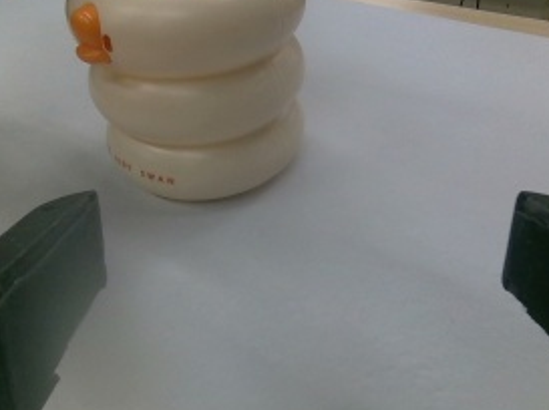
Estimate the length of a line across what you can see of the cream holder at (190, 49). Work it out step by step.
True size ~ 9.4 cm
Edges: (90, 85), (302, 58)
Apparent size = sqrt((302 - 90)**2 + (85 - 58)**2) = 214 px
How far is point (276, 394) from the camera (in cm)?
13.9
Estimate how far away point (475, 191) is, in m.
0.21
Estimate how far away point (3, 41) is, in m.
0.40
